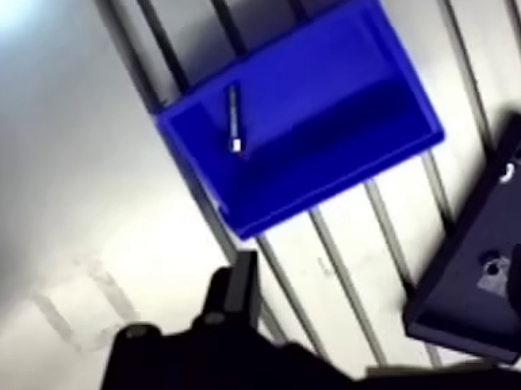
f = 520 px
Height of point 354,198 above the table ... 0.000m
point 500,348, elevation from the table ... 0.025m
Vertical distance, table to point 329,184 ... 0.063m
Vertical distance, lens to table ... 0.370m
